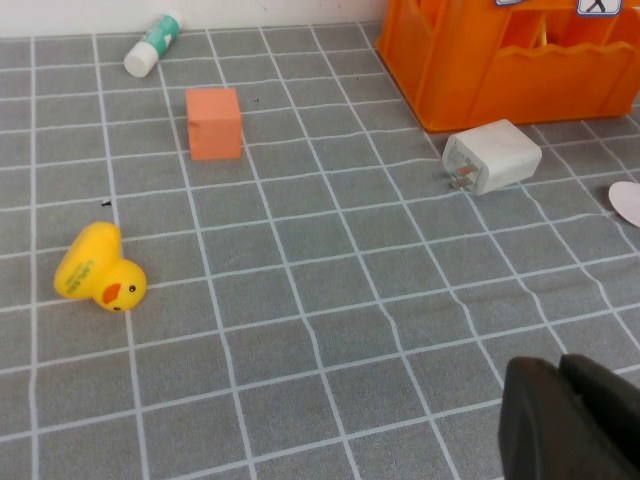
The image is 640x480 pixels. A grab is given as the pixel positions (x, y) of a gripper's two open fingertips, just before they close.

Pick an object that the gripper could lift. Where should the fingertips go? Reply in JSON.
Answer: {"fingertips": [[432, 160], [543, 170]]}

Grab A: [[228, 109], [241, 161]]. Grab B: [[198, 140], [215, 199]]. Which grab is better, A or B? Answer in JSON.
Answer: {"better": "A", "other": "finger_hits_object"}

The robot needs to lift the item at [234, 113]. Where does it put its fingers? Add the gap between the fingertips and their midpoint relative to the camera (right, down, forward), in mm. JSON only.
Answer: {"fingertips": [[173, 136], [252, 134]], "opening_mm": 58, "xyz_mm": [-77, -84, 451]}

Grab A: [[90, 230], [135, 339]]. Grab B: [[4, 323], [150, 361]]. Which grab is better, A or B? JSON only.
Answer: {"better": "A", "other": "misses"}

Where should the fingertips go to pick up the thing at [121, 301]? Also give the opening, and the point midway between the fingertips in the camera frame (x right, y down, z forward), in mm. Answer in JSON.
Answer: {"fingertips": [[38, 297], [162, 268]], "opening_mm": 69, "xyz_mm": [-124, 19, 350]}

